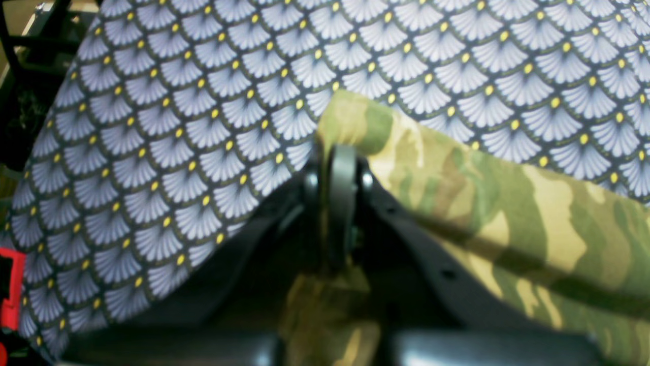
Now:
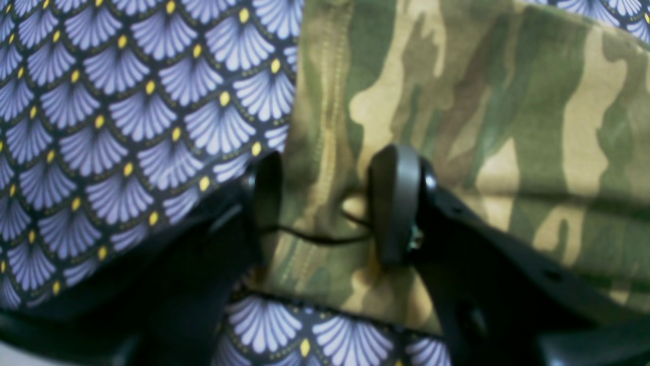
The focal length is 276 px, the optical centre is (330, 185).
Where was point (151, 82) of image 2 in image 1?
[230, 142]
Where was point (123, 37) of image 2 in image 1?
[215, 111]
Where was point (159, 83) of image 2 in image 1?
[235, 143]
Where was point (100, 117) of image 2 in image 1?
[193, 163]
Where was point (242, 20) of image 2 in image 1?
[298, 107]
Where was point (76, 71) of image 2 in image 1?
[180, 130]
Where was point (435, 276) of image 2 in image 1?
on the gripper
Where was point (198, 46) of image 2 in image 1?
[265, 121]
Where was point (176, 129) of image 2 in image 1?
[243, 176]
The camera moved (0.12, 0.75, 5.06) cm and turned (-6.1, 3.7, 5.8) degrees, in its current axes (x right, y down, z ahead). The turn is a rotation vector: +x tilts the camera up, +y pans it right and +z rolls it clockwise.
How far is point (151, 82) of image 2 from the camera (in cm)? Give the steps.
Match in image 1: (230, 142)
Lens distortion: small
Without the rotation = (230, 142) rotated by (6.1, -3.7, -5.8) degrees = (201, 122)
Disparity in x = 201 − 151 = 50 px
Pixels from centre = 201 − 330 = -129 px
Depth = (focal length × move right − pixels from centre × move ahead) ÷ disparity = (276 × 0.12 − (-129) × 5.06) ÷ 50 = (33.12 − (-652.74)) ÷ 50 = 685.86 ÷ 50 = 13.7 cm
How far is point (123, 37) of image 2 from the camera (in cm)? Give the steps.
Match in image 1: (215, 111)
Lens distortion: small
Without the rotation = (215, 111) rotated by (6.1, -3.7, -5.8) degrees = (180, 90)
Disparity in x = 180 − 123 = 57 px
Pixels from centre = 180 − 330 = -150 px
Depth = (focal length × move right − pixels from centre × move ahead) ÷ disparity = (276 × 0.12 − (-150) × 5.06) ÷ 57 = (33.12 − (-759)) ÷ 57 = 792.12 ÷ 57 = 13.9 cm
